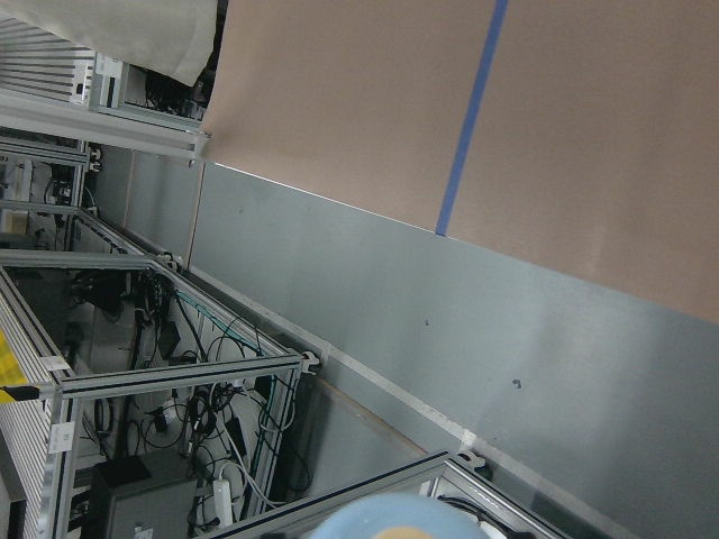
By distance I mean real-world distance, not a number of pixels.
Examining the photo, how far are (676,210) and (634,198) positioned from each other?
24 millimetres

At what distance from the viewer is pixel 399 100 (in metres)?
0.438

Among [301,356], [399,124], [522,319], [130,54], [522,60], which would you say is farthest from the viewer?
[301,356]

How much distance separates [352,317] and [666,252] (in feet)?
4.654

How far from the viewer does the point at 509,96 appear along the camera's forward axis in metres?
0.365

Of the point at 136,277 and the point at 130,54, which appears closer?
the point at 130,54

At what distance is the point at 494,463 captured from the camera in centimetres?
132.5

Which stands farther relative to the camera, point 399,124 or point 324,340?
point 324,340

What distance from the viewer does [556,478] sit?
121.5 centimetres

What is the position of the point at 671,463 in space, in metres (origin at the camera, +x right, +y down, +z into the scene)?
(0.632, 0.389, 1.053)

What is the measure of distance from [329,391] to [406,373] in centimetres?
33.6

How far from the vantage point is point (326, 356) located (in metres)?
1.772

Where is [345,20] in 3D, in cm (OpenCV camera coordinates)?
(-1.3, -23.6, 48.9)

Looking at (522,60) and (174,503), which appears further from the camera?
(174,503)

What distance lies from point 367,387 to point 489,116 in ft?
4.422

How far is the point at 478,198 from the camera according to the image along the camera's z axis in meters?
0.380

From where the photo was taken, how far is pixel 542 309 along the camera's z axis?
4.094ft

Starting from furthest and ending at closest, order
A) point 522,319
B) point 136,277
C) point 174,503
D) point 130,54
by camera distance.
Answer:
point 136,277 → point 174,503 → point 522,319 → point 130,54

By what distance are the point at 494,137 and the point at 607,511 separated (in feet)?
3.542

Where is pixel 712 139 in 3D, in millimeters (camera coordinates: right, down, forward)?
(190, -71, 279)

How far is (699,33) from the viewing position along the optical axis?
0.932ft

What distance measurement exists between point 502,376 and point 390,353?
0.372 m

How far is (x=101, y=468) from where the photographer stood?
1.843 meters
